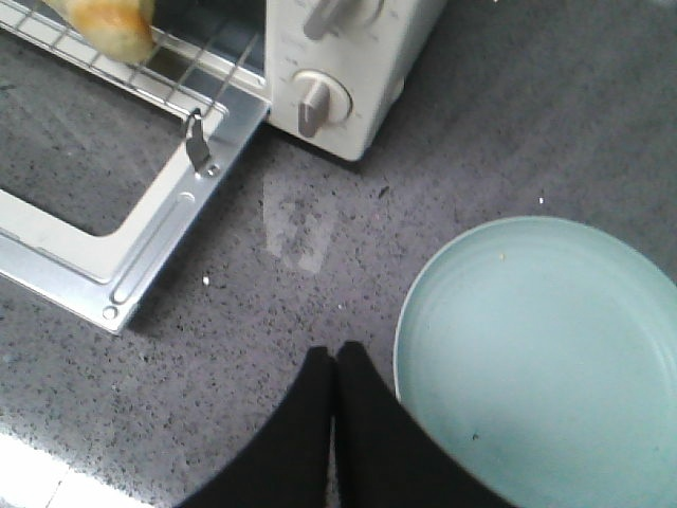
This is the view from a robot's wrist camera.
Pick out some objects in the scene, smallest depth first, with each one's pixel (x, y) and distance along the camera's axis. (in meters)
- bread roll: [120, 30]; 0.267 m
- silver toaster oven: [327, 74]; 0.271 m
- light green plate: [540, 355]; 0.326 m

